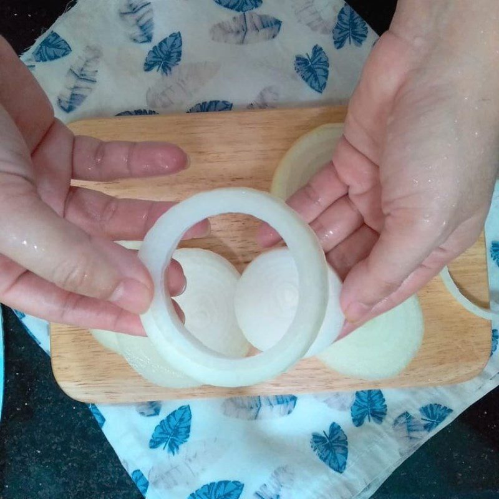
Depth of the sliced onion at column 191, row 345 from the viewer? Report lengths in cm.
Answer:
35.8 centimetres
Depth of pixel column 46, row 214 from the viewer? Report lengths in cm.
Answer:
32.5 centimetres
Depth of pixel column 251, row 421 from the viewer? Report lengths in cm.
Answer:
45.1 centimetres
